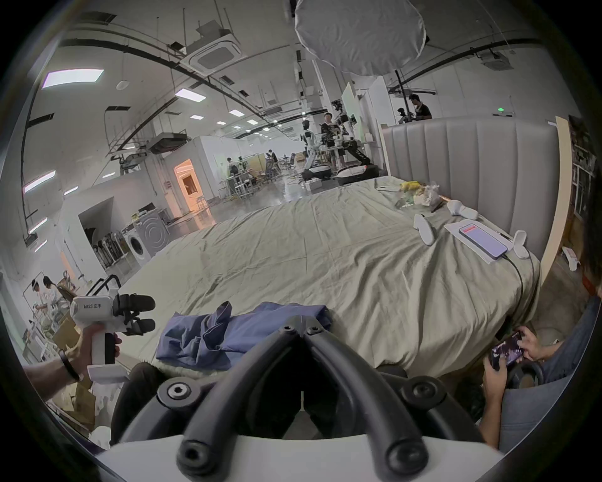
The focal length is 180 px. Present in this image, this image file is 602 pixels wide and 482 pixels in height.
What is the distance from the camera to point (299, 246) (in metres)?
0.61

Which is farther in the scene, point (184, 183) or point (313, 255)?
point (184, 183)

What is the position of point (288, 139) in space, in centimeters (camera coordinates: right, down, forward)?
(-52.0, -418.9, 656.9)

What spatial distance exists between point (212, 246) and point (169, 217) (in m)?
7.67

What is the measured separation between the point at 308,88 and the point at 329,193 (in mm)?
7389

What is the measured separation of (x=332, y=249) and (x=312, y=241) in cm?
9.9

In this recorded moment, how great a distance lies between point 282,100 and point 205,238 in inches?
311.79

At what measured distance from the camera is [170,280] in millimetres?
658

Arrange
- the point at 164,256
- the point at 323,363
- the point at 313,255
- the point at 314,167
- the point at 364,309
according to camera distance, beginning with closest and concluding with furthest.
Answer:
the point at 323,363, the point at 364,309, the point at 313,255, the point at 164,256, the point at 314,167

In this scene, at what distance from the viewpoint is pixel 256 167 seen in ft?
21.37

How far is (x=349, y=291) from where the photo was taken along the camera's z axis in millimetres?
375

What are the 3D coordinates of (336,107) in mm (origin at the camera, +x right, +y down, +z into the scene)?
(581, -2168, 2333)

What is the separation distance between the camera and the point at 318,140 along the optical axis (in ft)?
12.37

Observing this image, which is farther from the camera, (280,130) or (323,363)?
(280,130)

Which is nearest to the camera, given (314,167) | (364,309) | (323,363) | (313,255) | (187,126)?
(323,363)

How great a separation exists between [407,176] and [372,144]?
326.8 centimetres

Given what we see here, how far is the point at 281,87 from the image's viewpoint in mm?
5744

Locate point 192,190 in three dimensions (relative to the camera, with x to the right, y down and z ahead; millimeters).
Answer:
(-4770, -2206, 6642)

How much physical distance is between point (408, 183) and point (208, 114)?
848.1 centimetres

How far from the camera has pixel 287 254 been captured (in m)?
0.59

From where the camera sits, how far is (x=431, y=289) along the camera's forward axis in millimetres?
294

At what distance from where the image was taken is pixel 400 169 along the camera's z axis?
3.075 ft

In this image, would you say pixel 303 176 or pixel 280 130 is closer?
pixel 303 176
